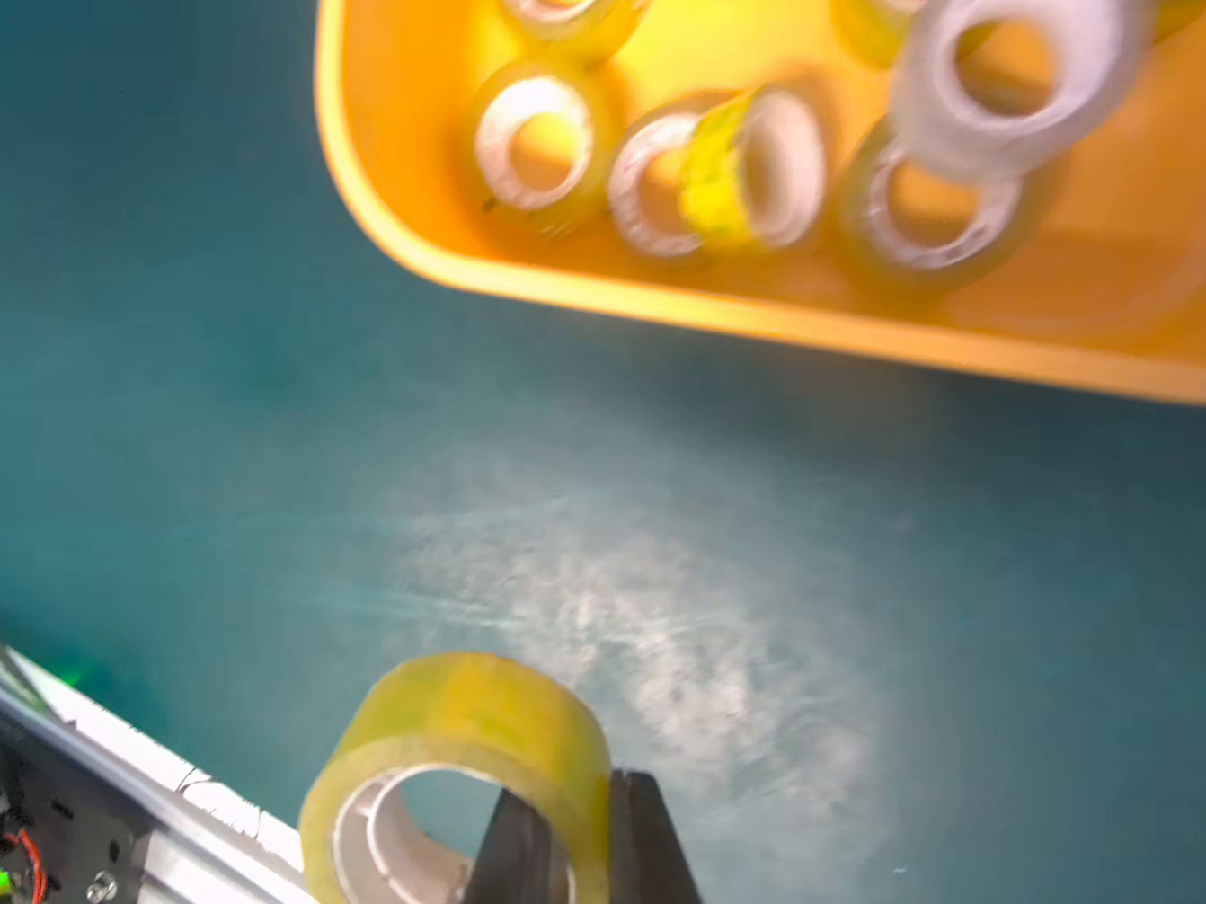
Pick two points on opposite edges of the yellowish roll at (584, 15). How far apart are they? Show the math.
Physical size ≈ 4.2 cm
Edges: (506, 15), (642, 15)
Size in the image = 642 − 506 = 136 px
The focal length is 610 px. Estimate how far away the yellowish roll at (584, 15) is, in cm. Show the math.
Distance = focal length × physical size / size in the image = 610 × 4.2 / 136 = 18.8 cm
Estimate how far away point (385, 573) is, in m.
0.24
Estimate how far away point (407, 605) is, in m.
0.24
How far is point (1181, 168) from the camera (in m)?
0.16
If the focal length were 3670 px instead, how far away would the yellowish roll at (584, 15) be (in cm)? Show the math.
Distance = focal length × physical size / size in the image = 3670 × 4.2 / 136 = 113.3 cm
